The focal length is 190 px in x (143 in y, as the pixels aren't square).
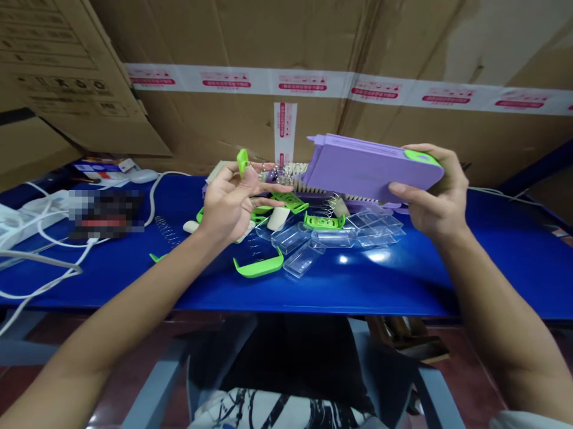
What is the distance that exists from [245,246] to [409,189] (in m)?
0.278

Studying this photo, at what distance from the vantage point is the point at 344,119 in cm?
37.3

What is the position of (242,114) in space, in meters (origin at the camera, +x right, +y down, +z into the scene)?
(-0.090, -0.268, 0.383)

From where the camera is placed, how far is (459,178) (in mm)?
205

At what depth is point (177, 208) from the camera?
1.388 feet

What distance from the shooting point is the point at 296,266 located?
0.314 metres

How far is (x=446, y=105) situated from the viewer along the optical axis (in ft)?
1.105

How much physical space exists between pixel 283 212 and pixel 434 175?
227mm

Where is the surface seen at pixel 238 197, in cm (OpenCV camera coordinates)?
(-5.6, -2.6, 21.7)

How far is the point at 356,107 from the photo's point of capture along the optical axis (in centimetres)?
34.6

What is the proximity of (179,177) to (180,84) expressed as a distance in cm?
27.1

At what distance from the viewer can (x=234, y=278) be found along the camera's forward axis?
0.960 ft

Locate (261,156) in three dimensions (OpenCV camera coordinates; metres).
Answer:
(-0.062, -0.194, 0.472)

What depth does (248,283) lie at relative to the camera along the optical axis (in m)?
0.295

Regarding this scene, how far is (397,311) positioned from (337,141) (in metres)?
0.356

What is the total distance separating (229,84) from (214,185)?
27.4 centimetres

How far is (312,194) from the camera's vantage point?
411 mm
